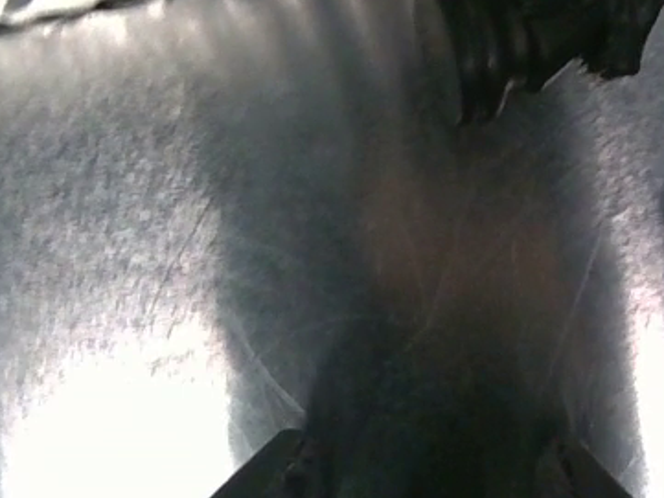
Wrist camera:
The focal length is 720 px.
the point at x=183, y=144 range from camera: 10.0 centimeters.
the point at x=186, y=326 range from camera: 10.3 centimeters.
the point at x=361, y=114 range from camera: 9.6 centimeters.
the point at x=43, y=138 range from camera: 10.3 centimeters.
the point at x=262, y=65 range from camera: 9.7 centimeters.
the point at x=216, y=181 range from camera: 10.0 centimeters.
